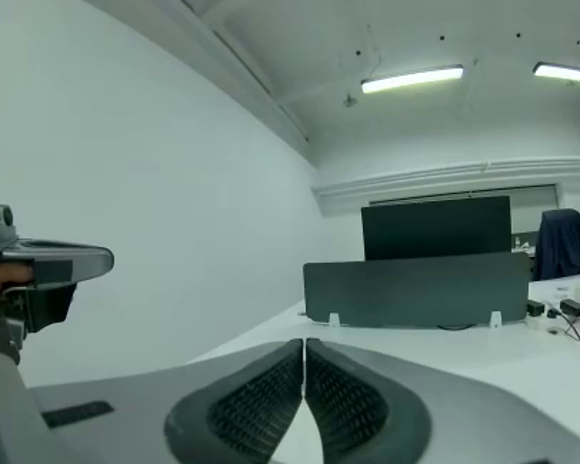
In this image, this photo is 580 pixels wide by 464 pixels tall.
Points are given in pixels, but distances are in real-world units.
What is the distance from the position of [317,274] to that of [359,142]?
3250 mm

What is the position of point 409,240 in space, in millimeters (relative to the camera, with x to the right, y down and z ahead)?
(461, 33, 762)

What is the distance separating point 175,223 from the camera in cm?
124.1

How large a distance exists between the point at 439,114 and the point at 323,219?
103.54 inches

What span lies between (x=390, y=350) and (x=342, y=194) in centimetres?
324.8

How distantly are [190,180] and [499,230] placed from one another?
1.69 meters

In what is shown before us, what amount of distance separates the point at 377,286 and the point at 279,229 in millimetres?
1731

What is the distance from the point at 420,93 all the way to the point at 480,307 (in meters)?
3.38

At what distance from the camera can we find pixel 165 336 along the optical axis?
106.2cm

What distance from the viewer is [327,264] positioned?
2.631 feet

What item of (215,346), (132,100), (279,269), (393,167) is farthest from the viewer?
(393,167)

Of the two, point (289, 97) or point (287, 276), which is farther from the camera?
point (289, 97)

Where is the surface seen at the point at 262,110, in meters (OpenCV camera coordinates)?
(-0.391, -1.622, 2.674)

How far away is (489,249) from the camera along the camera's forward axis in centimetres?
63.4

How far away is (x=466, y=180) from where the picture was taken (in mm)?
2652

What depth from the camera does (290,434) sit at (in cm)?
28.4

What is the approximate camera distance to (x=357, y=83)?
8.524ft

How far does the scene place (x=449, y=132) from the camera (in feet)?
8.75

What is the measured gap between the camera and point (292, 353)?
0.314 ft

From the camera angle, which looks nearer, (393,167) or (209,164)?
(209,164)

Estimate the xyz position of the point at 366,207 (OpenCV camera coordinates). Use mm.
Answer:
(304, -98, 824)

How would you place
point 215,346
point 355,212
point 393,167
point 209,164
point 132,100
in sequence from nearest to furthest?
point 132,100, point 215,346, point 209,164, point 393,167, point 355,212

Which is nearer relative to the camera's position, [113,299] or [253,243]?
[113,299]
